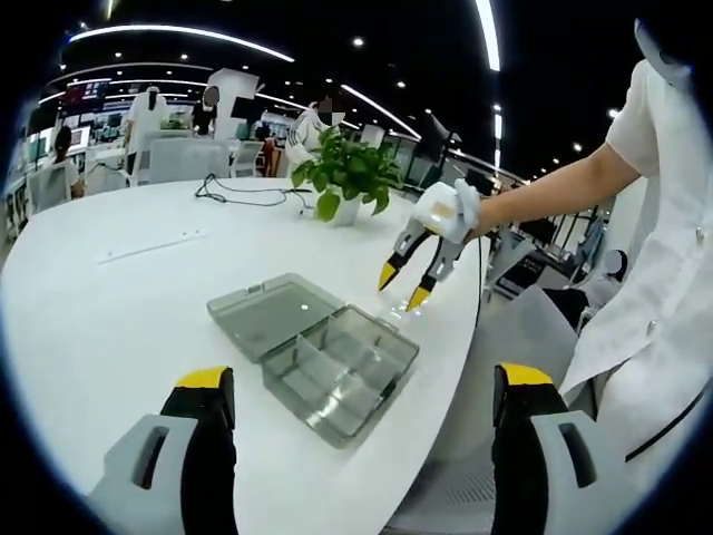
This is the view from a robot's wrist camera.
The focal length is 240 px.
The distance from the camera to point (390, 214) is one hundred fifteen centimetres.
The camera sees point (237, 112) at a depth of two hundred sixty-nine centimetres.
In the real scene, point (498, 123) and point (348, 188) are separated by four hundred sixty-three centimetres, point to point.
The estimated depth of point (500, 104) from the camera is two hundred eighty-two centimetres.
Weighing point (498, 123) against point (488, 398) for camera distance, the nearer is point (488, 398).
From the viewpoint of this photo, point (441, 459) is eighteen centimetres away.
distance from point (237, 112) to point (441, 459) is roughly four hundred fourteen centimetres
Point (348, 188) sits sixty-eight centimetres from the camera.
